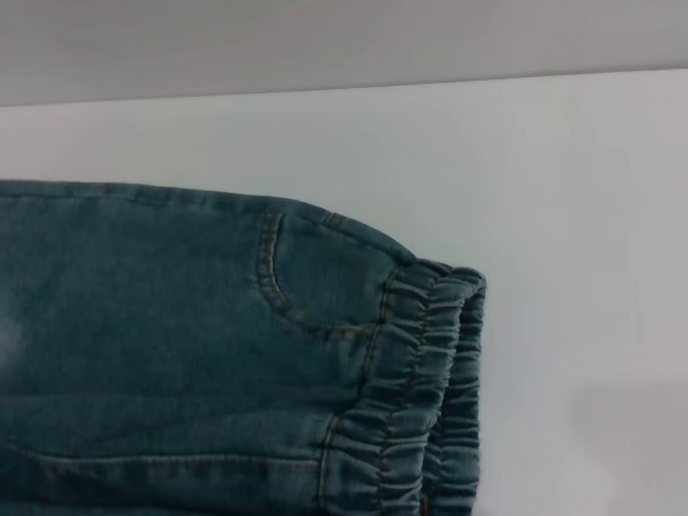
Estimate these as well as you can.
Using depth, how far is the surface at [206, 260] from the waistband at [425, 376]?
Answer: 15.3 centimeters
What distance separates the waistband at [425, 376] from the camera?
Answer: 31.4 centimeters
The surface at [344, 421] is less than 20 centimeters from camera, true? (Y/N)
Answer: N
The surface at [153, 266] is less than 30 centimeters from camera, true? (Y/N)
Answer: N
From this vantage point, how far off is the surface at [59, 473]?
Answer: 31.4 centimeters
